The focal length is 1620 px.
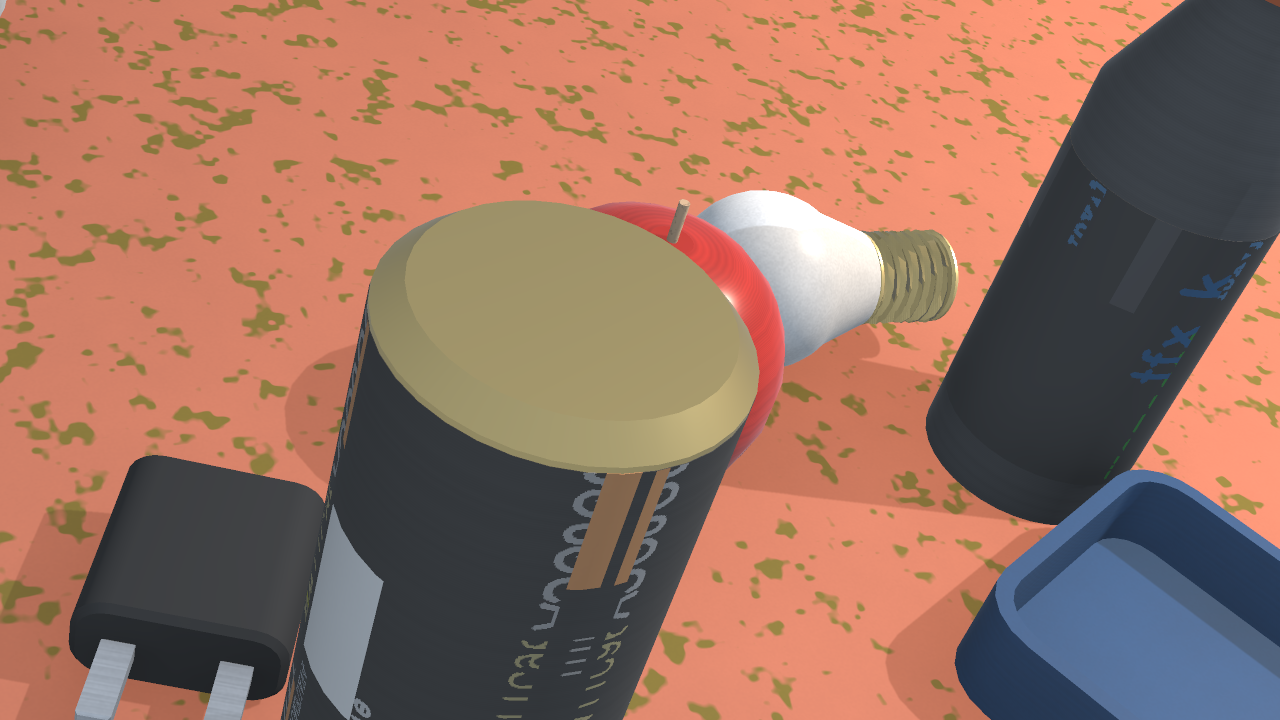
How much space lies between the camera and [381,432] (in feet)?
0.675

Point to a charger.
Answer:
(196, 586)

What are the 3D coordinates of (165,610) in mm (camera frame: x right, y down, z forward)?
(-87, 46, 300)

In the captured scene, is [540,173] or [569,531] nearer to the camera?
[569,531]

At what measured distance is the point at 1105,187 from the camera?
0.368m

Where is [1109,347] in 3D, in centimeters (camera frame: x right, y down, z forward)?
(11.1, -0.3, 38.3)

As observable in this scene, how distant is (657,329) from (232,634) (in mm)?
129

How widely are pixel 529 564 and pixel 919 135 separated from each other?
0.388 m

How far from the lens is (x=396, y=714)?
22.8 centimetres

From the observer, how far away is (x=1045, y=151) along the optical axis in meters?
0.579

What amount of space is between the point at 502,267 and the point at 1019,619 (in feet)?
0.608

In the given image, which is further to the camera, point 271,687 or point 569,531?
point 271,687

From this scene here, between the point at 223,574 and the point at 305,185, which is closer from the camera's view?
the point at 223,574

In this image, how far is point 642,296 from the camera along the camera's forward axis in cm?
21.8

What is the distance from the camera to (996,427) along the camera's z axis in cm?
40.9

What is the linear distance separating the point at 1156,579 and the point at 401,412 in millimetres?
267

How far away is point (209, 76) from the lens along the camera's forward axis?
0.475 metres

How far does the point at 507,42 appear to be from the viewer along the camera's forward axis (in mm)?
536
